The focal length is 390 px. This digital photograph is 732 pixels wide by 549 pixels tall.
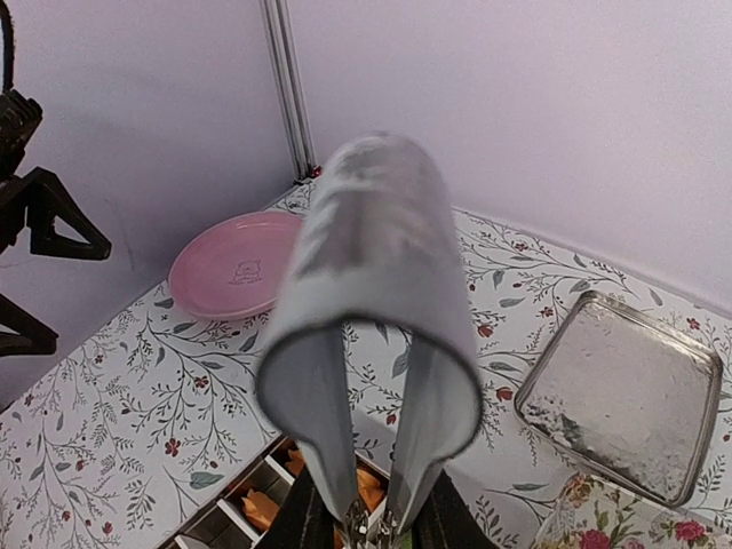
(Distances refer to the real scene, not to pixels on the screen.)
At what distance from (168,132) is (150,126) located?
32mm

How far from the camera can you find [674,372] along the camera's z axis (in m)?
0.29

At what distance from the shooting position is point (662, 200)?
349 mm

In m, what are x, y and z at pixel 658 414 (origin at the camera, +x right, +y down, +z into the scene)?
(0.262, 0.129, 0.267)

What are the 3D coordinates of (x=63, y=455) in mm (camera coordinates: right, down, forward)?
(-321, 194, 292)

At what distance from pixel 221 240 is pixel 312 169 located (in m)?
0.26

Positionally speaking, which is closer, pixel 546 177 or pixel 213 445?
pixel 213 445

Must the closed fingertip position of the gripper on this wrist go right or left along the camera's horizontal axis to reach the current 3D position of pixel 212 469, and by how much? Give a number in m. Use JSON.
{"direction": "left", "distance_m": 0.135}

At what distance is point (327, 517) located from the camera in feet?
0.23

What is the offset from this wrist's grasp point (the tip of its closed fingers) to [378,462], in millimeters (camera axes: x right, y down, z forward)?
(7, 100, 193)

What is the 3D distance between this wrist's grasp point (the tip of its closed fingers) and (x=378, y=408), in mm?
240

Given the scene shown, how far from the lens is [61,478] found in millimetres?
272

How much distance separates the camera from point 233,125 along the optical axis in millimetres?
570

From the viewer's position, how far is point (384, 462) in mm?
285

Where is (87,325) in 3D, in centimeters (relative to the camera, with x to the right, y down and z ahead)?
(-41.3, 7.9, 47.0)

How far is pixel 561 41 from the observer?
330 millimetres

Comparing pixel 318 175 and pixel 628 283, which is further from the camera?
pixel 318 175

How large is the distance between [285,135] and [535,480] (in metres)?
0.64

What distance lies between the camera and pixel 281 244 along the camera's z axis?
50.6 centimetres

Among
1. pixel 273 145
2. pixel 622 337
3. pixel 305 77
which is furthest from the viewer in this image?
pixel 273 145

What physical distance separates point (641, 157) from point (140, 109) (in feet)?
2.05

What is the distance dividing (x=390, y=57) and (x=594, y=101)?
0.894 ft

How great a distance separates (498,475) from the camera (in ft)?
0.87

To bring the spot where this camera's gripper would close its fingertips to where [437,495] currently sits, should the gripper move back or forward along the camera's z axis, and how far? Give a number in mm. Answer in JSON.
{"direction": "back", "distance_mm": 24}

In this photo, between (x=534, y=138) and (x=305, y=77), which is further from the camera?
(x=305, y=77)

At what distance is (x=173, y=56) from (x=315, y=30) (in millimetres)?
218

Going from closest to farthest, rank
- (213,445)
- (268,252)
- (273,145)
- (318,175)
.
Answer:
(213,445) < (268,252) < (273,145) < (318,175)
